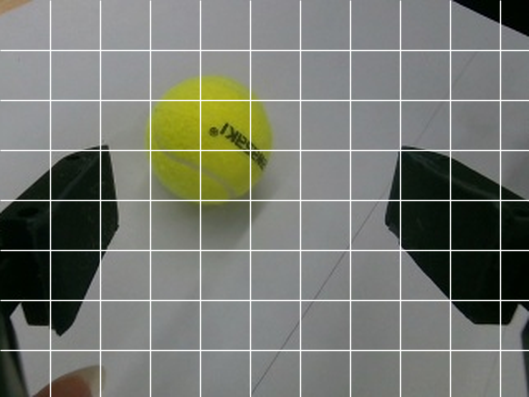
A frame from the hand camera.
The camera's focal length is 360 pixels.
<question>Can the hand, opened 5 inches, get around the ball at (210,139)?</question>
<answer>yes</answer>
